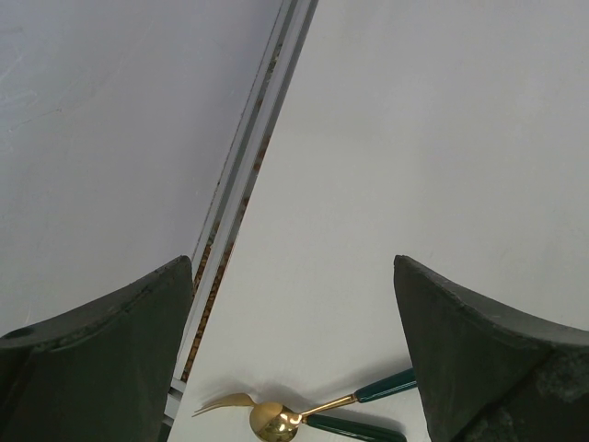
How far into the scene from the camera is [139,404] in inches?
3.91

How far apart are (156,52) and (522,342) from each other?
31.3 cm

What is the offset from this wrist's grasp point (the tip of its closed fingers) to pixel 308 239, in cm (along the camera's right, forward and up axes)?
(1.3, 19.6, 0.1)

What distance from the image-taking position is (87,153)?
260 millimetres

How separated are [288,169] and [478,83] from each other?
0.624 feet

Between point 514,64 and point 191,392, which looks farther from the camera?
point 191,392

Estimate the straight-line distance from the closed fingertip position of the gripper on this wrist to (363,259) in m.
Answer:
0.190

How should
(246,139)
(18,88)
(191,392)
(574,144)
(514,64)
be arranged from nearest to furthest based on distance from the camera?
(18,88) → (574,144) → (514,64) → (191,392) → (246,139)

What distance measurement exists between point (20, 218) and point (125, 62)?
13.2cm

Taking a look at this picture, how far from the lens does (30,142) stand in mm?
223

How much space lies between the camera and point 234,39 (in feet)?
1.207

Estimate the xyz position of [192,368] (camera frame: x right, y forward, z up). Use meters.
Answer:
(-0.106, 0.363, -0.150)

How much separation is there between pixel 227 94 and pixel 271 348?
0.885 feet

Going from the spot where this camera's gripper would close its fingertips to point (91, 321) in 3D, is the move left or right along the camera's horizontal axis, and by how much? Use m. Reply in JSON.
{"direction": "left", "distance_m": 0.046}

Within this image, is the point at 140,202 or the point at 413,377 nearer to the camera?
the point at 413,377

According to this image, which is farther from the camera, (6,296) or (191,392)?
(191,392)

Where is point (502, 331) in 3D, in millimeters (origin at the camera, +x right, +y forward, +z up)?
(43, 74, -23)

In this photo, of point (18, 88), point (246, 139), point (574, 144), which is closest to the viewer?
point (18, 88)

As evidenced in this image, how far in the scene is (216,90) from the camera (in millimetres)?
370

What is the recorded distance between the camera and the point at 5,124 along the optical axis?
207 mm

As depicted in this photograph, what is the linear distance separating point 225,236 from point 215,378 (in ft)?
0.479

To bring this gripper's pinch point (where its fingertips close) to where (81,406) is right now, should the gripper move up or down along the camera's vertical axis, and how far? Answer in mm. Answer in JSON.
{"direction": "down", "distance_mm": 20}

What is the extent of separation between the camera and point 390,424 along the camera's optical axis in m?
0.303

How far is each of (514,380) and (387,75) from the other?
0.327 metres

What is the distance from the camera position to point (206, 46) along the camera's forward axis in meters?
0.335

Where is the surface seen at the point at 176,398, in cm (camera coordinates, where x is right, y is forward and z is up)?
(-13.0, 38.1, -18.9)

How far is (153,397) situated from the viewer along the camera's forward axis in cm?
10.9
